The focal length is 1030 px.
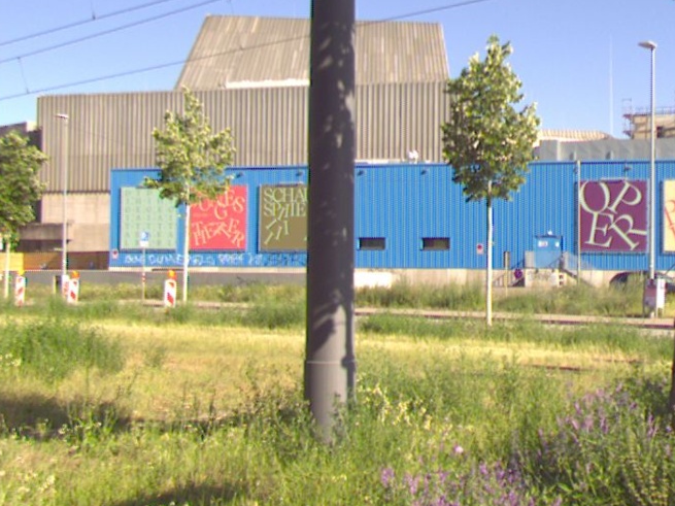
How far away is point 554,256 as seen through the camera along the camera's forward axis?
207 feet

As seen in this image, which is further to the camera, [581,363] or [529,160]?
[529,160]

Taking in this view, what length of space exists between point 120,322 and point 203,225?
45.5 metres

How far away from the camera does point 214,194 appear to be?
29139mm

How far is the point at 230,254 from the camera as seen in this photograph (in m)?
71.4

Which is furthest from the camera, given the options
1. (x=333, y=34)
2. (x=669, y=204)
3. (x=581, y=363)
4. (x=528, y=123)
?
(x=669, y=204)

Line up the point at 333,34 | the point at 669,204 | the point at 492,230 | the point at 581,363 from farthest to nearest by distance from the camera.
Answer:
1. the point at 492,230
2. the point at 669,204
3. the point at 581,363
4. the point at 333,34

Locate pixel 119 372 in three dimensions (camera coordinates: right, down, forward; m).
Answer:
(-2.60, 1.42, 13.11)

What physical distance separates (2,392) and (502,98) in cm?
1245

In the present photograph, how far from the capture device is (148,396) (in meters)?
11.5

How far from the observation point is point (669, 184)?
60.6 m

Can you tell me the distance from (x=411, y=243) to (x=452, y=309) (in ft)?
91.6

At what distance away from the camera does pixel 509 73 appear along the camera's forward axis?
20882mm

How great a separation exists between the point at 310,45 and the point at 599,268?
5710 centimetres

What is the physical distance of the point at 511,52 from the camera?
2127 cm

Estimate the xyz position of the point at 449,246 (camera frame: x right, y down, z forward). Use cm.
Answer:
(736, -38, 6563)

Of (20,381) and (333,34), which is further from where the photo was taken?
(20,381)

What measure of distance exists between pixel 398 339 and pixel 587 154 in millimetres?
52710

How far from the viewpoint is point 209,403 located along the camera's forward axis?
1096 centimetres

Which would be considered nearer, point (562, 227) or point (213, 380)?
point (213, 380)

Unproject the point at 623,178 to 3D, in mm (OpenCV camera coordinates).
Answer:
(17731, -4447, 61638)

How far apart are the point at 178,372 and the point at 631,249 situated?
51.9 meters

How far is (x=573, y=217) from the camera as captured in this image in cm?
6271
